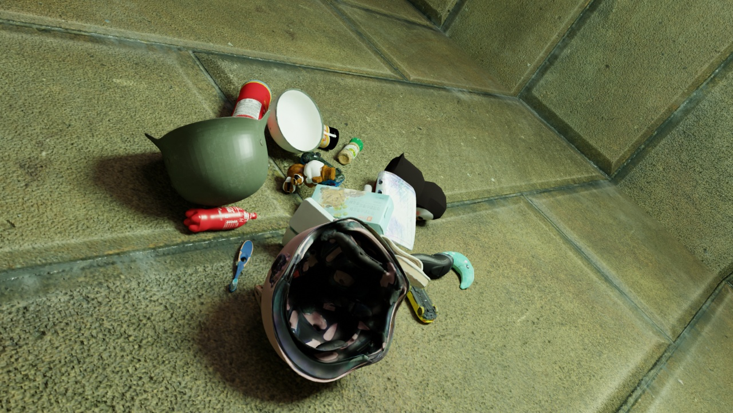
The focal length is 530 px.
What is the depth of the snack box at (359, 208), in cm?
109.4
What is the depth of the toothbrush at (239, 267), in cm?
92.7
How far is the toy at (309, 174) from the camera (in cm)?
115.9
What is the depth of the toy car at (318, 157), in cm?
126.5
